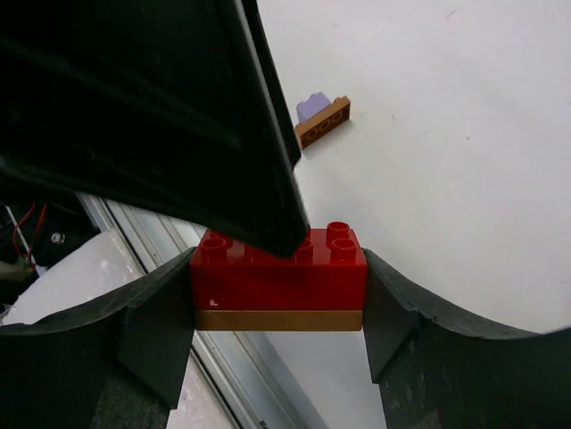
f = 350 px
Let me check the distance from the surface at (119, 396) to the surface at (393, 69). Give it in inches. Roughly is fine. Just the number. 16
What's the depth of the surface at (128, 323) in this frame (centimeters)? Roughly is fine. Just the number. 8
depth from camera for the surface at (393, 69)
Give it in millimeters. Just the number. 391
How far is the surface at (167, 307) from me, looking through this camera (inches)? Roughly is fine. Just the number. 4
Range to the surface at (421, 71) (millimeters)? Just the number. 386
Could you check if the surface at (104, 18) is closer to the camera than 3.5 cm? no
